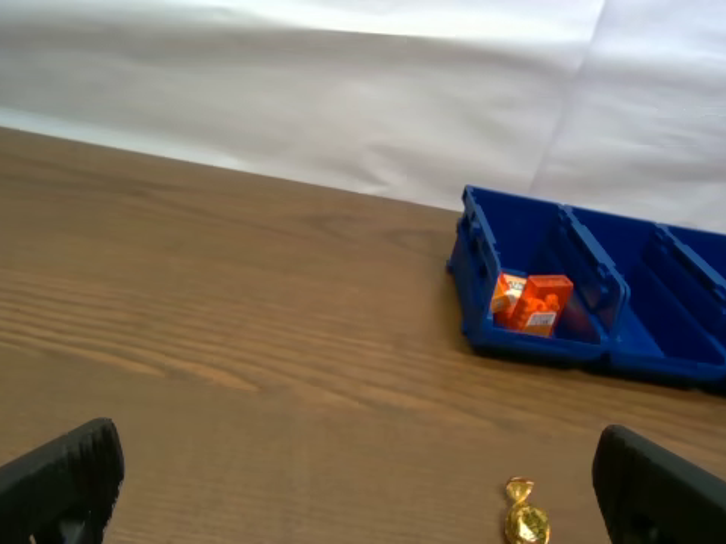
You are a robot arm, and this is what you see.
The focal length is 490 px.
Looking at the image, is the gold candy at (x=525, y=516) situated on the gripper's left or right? right
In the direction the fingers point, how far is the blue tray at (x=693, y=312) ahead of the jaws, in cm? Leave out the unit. 29.8
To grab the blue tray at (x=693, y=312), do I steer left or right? right
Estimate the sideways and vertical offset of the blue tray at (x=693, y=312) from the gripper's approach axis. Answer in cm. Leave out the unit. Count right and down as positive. 27.1, 13.7
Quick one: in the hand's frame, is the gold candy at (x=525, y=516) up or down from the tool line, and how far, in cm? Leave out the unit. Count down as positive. 16.2
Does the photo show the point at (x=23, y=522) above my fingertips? no
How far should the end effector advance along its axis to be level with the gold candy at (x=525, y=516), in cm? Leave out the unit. 11.3
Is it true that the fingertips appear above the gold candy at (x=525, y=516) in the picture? yes
